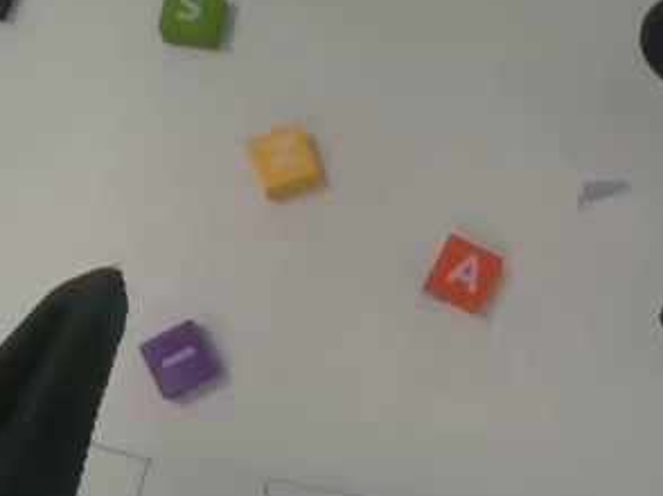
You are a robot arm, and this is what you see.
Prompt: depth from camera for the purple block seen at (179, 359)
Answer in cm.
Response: 35.9 centimetres

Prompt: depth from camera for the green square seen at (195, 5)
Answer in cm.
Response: 39.0 centimetres

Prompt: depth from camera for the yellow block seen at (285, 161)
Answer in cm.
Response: 37.5 centimetres

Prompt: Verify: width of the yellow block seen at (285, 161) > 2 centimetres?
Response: yes

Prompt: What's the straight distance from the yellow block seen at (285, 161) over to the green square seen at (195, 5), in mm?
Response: 101 millimetres

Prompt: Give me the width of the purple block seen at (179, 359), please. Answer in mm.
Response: 29 millimetres

